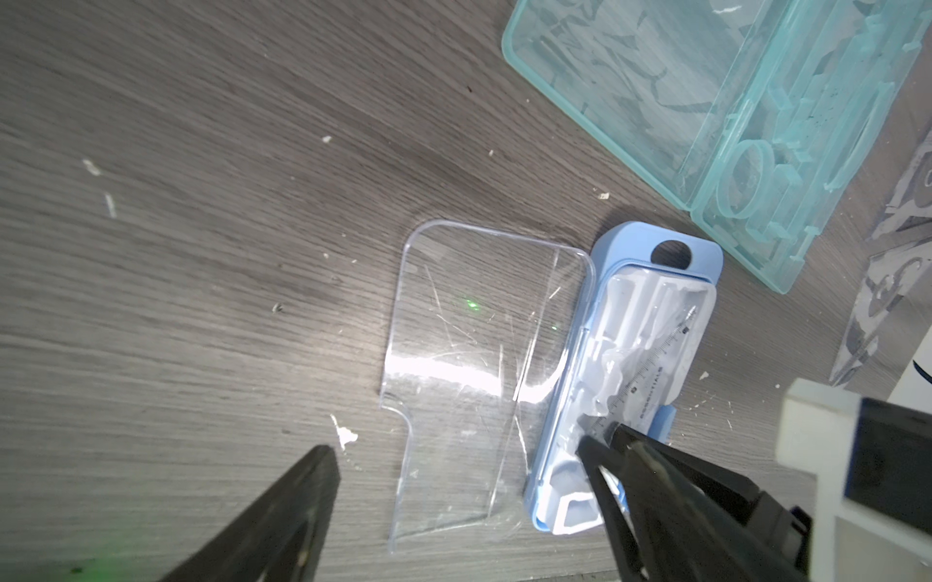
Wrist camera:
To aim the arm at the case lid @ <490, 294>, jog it 1.0 cm to the right and 0.7 cm up.
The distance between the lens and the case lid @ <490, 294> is 16.8 cm.
